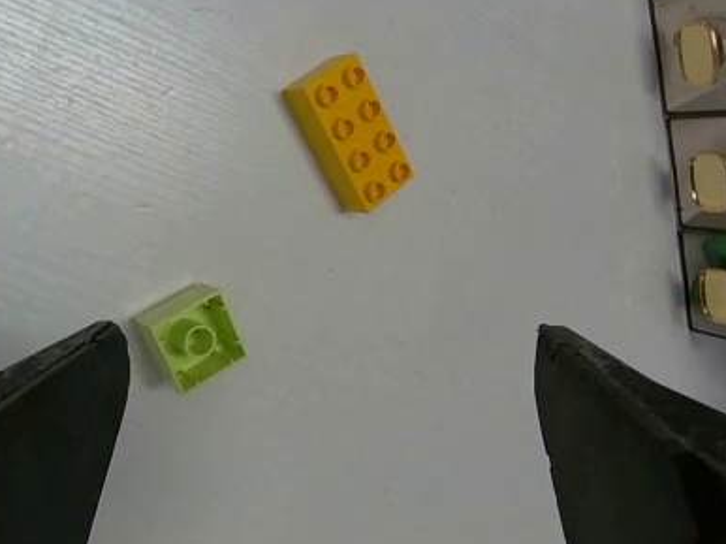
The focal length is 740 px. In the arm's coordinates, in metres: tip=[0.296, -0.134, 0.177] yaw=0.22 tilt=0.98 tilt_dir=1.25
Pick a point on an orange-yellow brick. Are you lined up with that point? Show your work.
Orange-yellow brick: pixel (333, 98)
Going straight down, the gripper lands at: (78, 269)
Error right in the picture: about 0.100 m
Error up in the picture: about 0.069 m
Picture right, in the arm's axes = (cos(yaw), sin(yaw)) = (cos(0.22), sin(0.22)) = (0.976, 0.218)
Picture up, in the arm's axes = (-sin(yaw), cos(yaw)) = (-0.218, 0.976)
Move = error right * picture right + error up * picture up = 0.100 * (0.976, 0.218) + 0.069 * (-0.218, 0.976) = (0.083, 0.089) m
New position = tip + move = (0.296, -0.134) + (0.083, 0.089) = (0.379, -0.045) m
Length of the move = sqrt(0.083^2 + 0.089^2) = 0.122 m
Lined up (within 0.02 m)? 0.122 >= 0.02, so no
